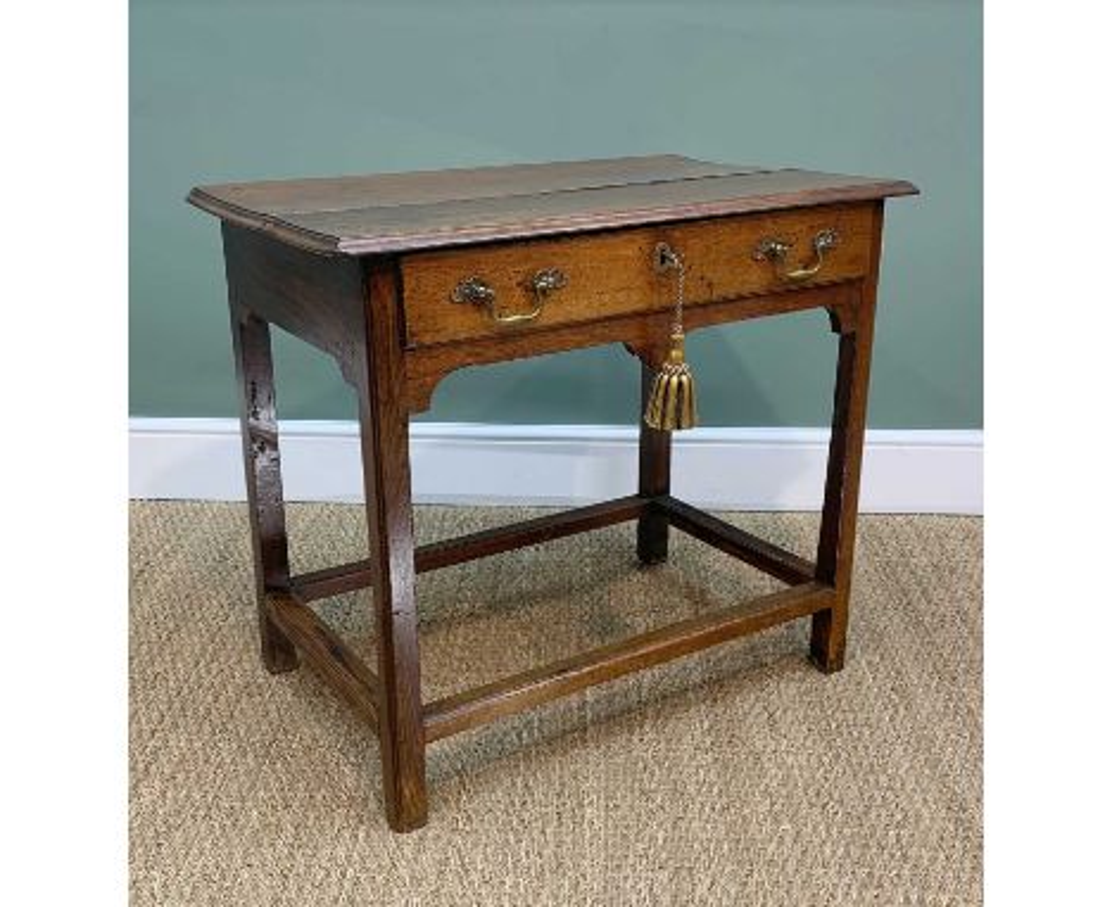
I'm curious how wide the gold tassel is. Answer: About 0.05m
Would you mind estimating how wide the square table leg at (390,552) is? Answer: About 0.05m
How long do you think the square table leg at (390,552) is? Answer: About 0.69m
